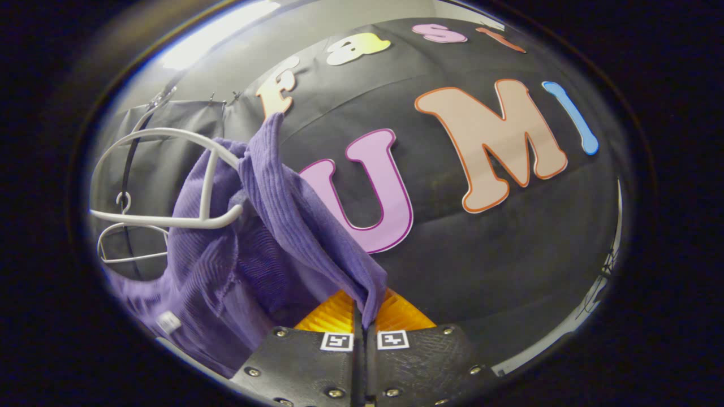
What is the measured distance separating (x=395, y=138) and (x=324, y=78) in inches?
14.64

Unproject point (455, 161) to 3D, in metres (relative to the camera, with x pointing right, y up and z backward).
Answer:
(0.187, 0.106, -0.324)

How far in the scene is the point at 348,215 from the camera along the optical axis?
0.441m

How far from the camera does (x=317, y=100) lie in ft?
1.453

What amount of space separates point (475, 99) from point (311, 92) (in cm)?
46.9

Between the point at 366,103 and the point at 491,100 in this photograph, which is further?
the point at 366,103

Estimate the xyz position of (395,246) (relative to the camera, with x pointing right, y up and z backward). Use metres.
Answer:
(0.073, -0.101, -0.403)

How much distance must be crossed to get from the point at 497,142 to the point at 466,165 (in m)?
0.096

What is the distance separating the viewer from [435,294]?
1.229 ft

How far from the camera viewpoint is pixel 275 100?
1.680 ft

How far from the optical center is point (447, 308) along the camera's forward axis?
363 mm

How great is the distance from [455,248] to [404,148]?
272mm

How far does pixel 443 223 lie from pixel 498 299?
294 mm

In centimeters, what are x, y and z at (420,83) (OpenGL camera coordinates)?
(14.0, 34.4, -32.8)

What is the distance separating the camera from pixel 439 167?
1.115 feet

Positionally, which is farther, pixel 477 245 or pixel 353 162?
pixel 353 162

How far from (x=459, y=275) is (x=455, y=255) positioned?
0.060 metres

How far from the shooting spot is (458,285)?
35.4 cm

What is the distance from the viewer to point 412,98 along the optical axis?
1.114 feet

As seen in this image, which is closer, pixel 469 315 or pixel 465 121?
pixel 465 121

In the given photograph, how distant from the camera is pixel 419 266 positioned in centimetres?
38.6
